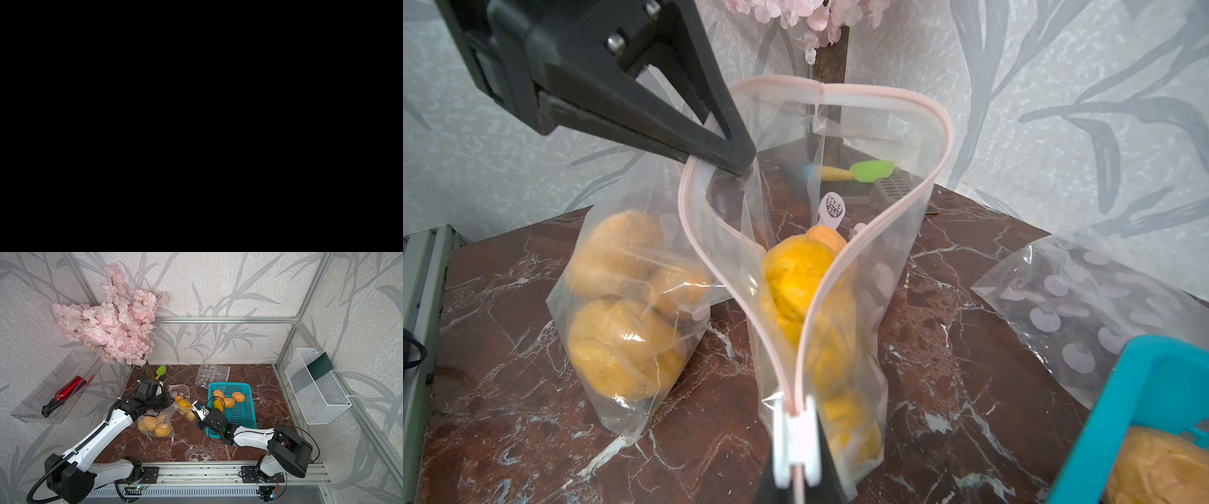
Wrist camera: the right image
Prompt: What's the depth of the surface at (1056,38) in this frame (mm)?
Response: 375 mm, roughly.

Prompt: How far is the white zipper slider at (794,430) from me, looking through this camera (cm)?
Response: Roughly 8 cm from the viewpoint.

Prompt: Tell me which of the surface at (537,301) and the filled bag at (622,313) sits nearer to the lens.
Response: The filled bag at (622,313), it seems.

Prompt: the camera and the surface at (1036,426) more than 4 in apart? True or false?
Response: True

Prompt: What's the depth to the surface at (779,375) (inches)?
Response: Looks like 3 in.

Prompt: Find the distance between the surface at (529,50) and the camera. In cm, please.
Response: It's roughly 8 cm from the lens.

